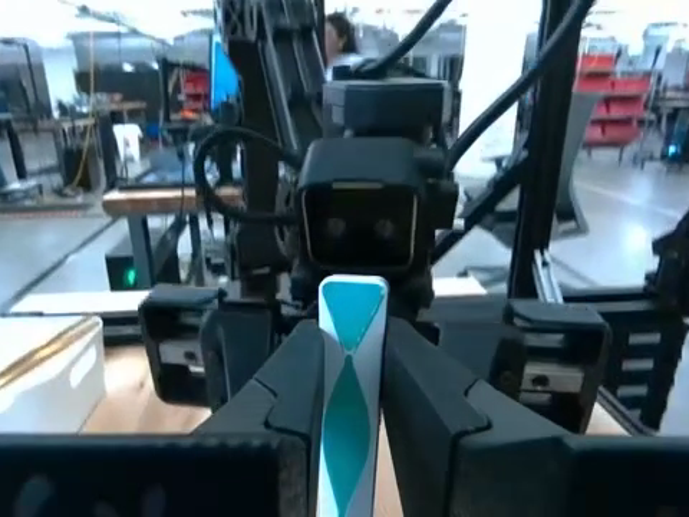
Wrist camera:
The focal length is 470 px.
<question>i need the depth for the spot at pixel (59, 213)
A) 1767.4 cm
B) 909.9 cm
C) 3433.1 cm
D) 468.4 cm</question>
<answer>D) 468.4 cm</answer>
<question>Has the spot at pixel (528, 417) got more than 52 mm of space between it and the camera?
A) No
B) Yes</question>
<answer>B) Yes</answer>
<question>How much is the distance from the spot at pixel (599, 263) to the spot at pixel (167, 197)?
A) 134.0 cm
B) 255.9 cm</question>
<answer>B) 255.9 cm</answer>
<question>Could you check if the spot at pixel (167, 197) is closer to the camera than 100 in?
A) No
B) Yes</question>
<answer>B) Yes</answer>
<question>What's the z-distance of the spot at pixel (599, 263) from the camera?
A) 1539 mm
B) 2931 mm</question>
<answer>B) 2931 mm</answer>
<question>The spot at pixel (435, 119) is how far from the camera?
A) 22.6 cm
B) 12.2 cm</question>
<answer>A) 22.6 cm</answer>
